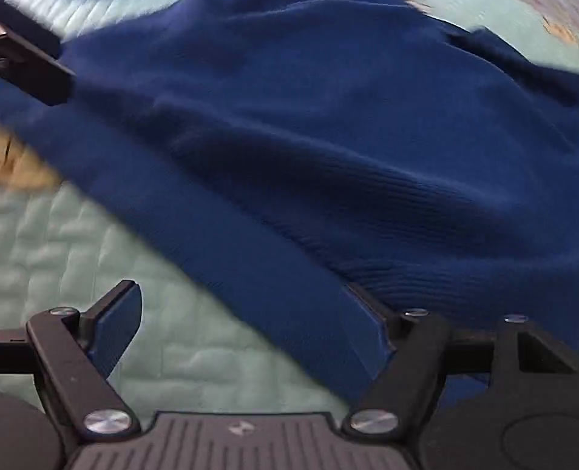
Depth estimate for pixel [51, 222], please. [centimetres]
About 18.1 centimetres
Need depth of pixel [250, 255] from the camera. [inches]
About 7.4 inches
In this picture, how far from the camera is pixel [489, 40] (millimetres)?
About 387 millimetres
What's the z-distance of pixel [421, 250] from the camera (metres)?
About 0.202 metres
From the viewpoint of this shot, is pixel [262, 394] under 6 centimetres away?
Nope
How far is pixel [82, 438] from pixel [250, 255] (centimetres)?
About 13.5 centimetres
